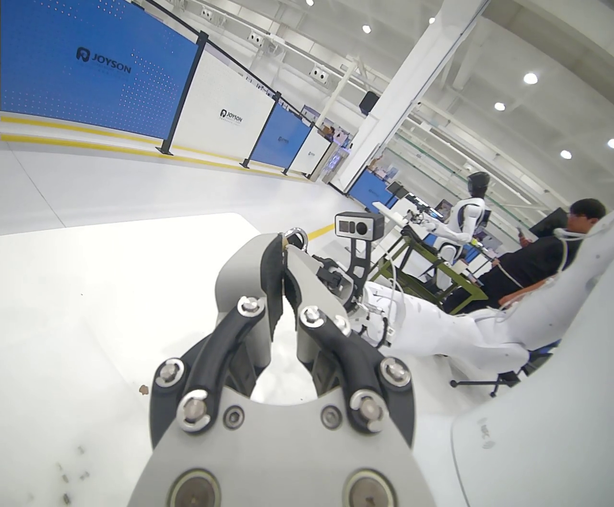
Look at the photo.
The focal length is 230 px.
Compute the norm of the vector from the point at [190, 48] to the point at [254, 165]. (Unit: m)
1.97 m

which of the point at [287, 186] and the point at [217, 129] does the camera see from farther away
The point at [287, 186]

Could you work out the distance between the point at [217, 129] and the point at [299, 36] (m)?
5.56 m

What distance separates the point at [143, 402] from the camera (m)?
0.29 m

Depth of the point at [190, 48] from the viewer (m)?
1.85 m

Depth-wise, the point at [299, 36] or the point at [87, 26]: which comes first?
The point at [87, 26]

